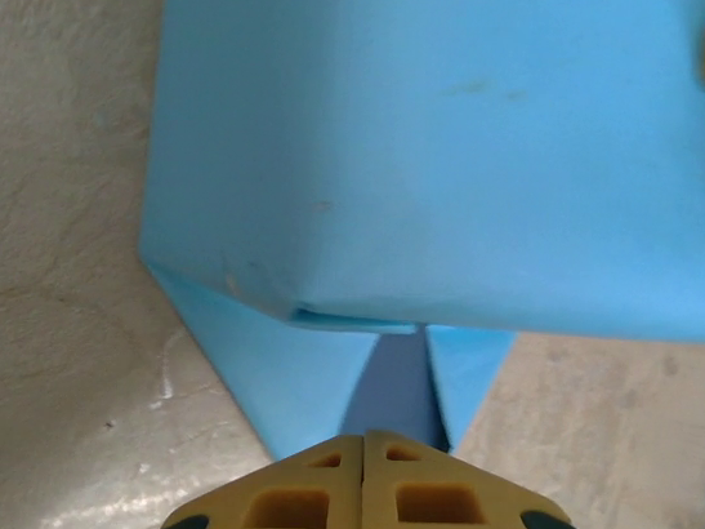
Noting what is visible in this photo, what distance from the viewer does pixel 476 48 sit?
6.8 cm

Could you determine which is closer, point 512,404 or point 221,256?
point 221,256

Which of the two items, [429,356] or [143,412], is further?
[429,356]

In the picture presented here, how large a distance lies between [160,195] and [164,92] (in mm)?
21

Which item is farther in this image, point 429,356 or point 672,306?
point 429,356

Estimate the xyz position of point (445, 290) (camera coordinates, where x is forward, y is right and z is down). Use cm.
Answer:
(6.3, 1.2, 0.3)

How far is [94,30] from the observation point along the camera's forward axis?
0.333ft

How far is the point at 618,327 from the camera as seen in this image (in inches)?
3.39

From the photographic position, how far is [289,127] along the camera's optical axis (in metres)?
0.06

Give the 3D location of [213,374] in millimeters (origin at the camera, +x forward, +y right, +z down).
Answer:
(120, -33, 26)

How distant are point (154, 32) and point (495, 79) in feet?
0.25

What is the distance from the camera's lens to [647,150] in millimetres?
89

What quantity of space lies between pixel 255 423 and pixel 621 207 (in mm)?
96

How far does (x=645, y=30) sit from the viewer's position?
0.322ft

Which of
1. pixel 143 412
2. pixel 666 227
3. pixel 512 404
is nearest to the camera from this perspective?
pixel 666 227

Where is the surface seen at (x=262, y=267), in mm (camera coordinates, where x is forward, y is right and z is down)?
(62, -11, 0)

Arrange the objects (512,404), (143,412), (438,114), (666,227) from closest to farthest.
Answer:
(438,114), (666,227), (143,412), (512,404)

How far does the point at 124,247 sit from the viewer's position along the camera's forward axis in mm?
107

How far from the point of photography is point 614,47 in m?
0.09

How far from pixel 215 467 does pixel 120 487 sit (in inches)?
0.86

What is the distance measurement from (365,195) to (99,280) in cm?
7.2

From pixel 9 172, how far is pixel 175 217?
0.03 m

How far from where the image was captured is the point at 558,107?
0.248 feet
